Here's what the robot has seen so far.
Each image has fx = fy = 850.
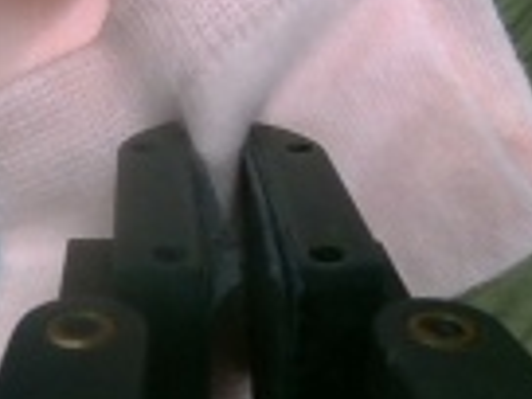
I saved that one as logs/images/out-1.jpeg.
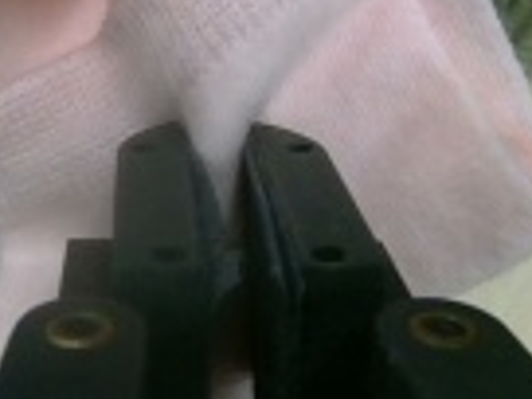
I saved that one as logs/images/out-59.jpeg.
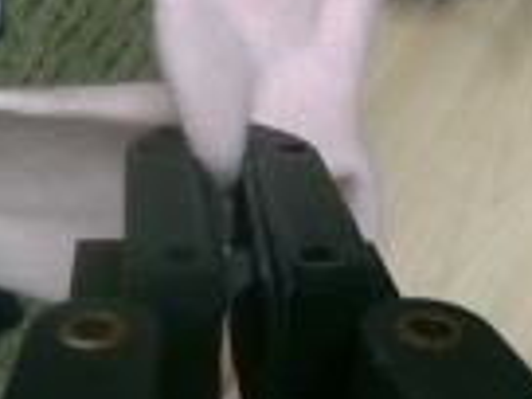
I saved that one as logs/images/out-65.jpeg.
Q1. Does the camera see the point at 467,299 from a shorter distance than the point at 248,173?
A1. No

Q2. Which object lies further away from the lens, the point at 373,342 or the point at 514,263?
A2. The point at 514,263

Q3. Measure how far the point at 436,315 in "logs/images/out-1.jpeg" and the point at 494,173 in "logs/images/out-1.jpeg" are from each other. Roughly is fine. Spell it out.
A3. Six centimetres

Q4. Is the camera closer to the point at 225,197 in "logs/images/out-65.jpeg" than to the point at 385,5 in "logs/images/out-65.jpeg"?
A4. Yes

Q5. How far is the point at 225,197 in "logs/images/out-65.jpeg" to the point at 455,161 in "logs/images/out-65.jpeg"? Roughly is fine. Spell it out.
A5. Twenty-six centimetres

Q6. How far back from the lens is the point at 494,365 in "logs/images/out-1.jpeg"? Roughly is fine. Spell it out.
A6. Seven centimetres

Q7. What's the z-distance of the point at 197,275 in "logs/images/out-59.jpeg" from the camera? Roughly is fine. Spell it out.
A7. Eight centimetres

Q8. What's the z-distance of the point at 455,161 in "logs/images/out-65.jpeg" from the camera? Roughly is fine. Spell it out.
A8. Thirty-seven centimetres

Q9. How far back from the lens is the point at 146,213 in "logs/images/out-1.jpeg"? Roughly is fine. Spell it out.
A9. Nine centimetres

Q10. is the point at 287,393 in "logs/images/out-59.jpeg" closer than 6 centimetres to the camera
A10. No

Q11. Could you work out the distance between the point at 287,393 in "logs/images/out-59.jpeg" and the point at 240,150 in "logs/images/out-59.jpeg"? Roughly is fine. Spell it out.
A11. Four centimetres

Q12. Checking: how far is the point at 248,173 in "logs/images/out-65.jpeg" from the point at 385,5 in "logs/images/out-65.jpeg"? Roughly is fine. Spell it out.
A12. Twenty-seven centimetres

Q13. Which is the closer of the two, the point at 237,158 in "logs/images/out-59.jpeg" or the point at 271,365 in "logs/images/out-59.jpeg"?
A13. The point at 271,365 in "logs/images/out-59.jpeg"

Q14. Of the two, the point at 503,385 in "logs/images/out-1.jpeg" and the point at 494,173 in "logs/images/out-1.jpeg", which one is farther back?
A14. The point at 494,173 in "logs/images/out-1.jpeg"

